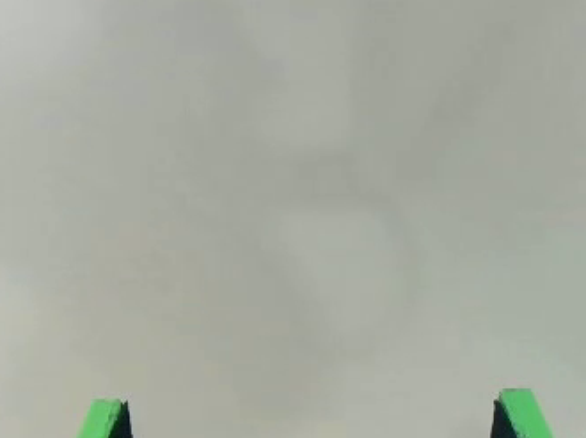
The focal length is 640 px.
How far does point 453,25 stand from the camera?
29.7cm

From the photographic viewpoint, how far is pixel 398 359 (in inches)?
12.25

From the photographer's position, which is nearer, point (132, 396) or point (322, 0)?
point (322, 0)

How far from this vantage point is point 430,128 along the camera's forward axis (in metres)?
0.302

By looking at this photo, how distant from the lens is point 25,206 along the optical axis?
317 mm

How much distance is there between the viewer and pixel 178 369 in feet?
1.044

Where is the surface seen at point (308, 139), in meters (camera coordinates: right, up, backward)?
(0.007, 0.038, -0.306)

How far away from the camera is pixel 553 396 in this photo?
30.7cm

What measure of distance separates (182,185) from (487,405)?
7.47 inches

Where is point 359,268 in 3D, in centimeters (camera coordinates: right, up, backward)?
(3.2, -2.4, -30.9)

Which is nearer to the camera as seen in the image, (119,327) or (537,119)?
(537,119)

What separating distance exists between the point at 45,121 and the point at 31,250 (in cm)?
6.8

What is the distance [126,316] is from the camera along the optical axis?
0.318 m

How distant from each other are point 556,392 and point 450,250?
0.096m

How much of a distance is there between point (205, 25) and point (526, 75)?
0.523 feet

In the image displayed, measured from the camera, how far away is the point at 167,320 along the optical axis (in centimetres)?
31.7

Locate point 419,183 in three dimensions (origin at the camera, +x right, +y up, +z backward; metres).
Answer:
(0.061, 0.017, -0.304)

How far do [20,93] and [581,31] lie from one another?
0.950 ft

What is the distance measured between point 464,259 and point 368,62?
0.348ft

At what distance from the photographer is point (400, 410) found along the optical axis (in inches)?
12.32
